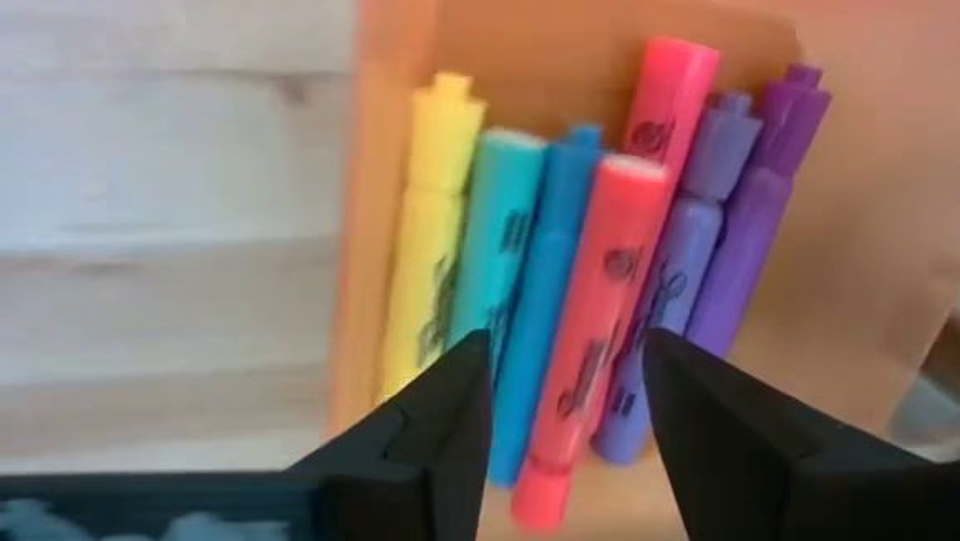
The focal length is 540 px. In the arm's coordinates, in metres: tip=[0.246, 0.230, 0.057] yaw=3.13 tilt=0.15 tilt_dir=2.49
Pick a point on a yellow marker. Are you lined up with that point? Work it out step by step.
Yellow marker: at (448, 112)
Where the gripper would land: (548, 267)
Error right in the picture ≈ -0.024 m
Error up in the picture ≈ 0.041 m
Picture right, in the arm's axes = (cos(yaw), sin(yaw)) = (cos(3.13), sin(3.13)) = (-1.000, 0.012)
Picture up, in the arm's axes = (-sin(yaw), cos(yaw)) = (-0.012, -1.000)
Move = error right × picture right + error up × picture up = -0.024 × (-1.000, 0.012) + 0.041 × (-0.012, -1.000) = (0.024, -0.041) m
New position = tip + move = (0.246, 0.230) + (0.024, -0.041) = (0.270, 0.189) m
Distance to move = √(0.024² + (-0.041)²) = 0.048 m
Lined up (within 0.02 m)? 0.048 ≥ 0.02, so no
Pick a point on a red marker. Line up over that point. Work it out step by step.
Red marker: at (627, 196)
Where the gripper would land: (548, 267)
Error right in the picture ≈ 0.018 m
Error up in the picture ≈ 0.022 m
Picture right, in the arm's axes = (cos(yaw), sin(yaw)) = (cos(3.13), sin(3.13)) = (-1.000, 0.012)
Picture up, in the arm's axes = (-sin(yaw), cos(yaw)) = (-0.012, -1.000)
Move = error right × picture right + error up × picture up = 0.018 × (-1.000, 0.012) + 0.022 × (-0.012, -1.000) = (-0.018, -0.022) m
New position = tip + move = (0.246, 0.230) + (-0.018, -0.022) = (0.228, 0.208) m
Distance to move = √((-0.018)² + (-0.022)²) = 0.028 m
Lined up before the move (within 0.02 m)? 0.028 ≥ 0.02, so no
